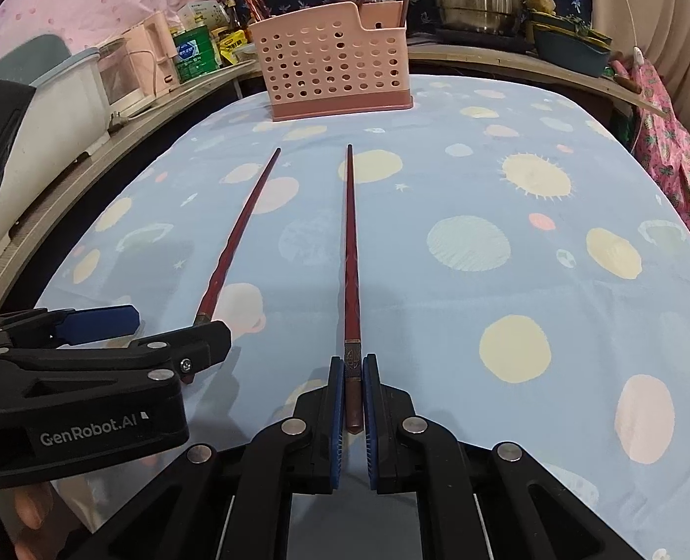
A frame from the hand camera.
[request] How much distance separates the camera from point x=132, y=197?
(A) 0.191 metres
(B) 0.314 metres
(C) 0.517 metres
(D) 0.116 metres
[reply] B
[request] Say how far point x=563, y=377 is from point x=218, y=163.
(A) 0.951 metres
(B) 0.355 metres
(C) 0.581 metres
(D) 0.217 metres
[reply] B
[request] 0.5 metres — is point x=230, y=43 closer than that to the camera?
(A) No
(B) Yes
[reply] A
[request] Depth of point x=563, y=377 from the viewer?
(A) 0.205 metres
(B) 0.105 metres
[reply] B
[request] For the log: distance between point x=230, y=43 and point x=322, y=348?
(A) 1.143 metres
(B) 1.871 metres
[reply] A
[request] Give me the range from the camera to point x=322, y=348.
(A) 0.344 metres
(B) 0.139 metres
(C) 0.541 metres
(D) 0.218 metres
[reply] B
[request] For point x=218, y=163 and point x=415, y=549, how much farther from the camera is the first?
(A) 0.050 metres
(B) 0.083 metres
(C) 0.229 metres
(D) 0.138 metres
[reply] C
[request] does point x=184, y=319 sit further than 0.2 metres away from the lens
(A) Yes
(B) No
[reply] B
